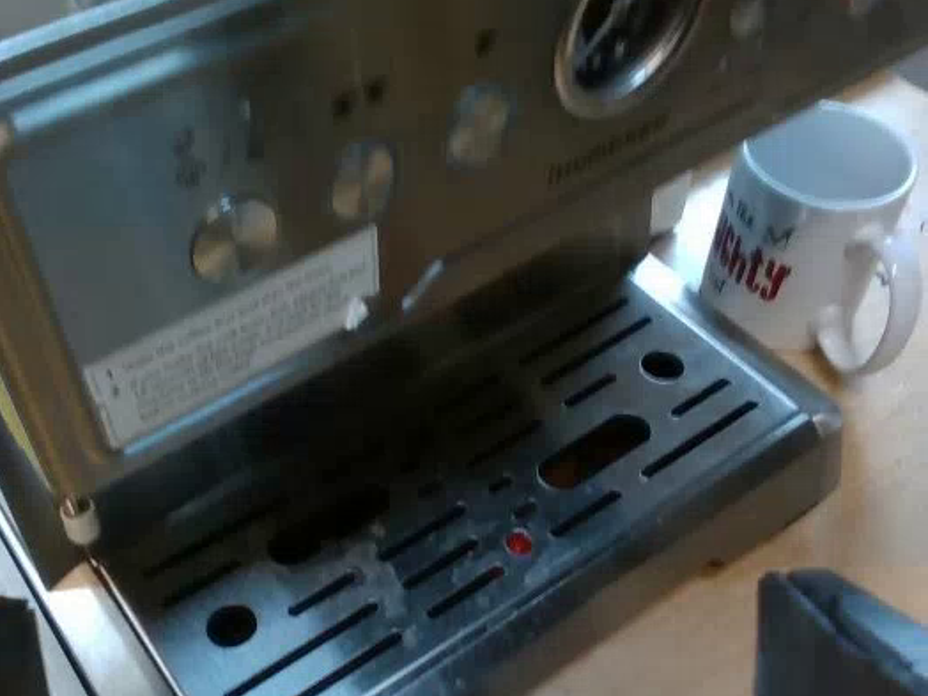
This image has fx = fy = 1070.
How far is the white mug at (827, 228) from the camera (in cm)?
52.2
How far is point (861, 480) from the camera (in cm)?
50.8
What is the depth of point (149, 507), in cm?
42.5
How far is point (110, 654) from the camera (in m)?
0.402
